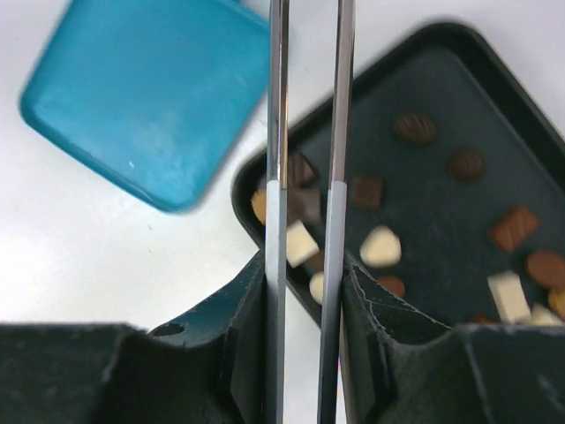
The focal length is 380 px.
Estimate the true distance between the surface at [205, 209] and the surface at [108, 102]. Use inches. Somewhere around 5.1 inches.
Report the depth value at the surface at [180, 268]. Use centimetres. The surface at [180, 268] sits about 34.4 centimetres away.
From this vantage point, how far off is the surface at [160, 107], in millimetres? I'd say 341 millimetres.
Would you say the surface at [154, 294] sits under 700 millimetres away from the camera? Yes
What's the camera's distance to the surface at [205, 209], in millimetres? Maybe 340 millimetres.
